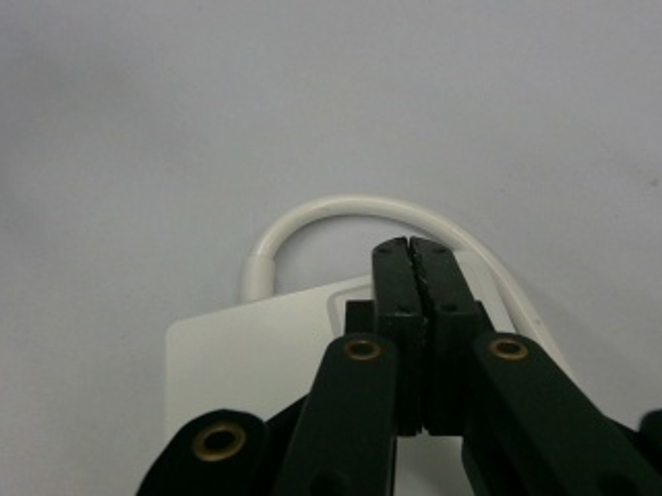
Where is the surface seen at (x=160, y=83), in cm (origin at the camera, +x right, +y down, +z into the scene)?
(-7.6, -7.4, 20.8)

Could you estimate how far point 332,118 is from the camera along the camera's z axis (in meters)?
0.18

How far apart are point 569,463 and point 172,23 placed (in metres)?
0.25

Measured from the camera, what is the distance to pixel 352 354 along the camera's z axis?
0.238 feet

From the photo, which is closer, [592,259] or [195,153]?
[592,259]

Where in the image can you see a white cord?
[346, 211]

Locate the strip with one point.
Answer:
[263,362]

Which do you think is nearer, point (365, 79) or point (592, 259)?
point (592, 259)

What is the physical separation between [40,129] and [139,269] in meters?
0.09

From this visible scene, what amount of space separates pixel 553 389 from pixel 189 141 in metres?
0.17

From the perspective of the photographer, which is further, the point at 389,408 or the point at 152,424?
the point at 152,424

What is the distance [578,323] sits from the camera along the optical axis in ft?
0.42

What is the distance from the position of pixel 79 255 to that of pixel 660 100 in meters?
0.23

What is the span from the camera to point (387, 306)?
7.9 centimetres

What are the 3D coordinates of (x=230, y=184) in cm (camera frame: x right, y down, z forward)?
(-3.7, -2.4, 17.2)

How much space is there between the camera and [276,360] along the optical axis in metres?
0.11

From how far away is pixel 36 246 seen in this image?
0.17 metres

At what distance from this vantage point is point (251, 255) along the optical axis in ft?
0.48

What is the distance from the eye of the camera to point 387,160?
0.17 metres
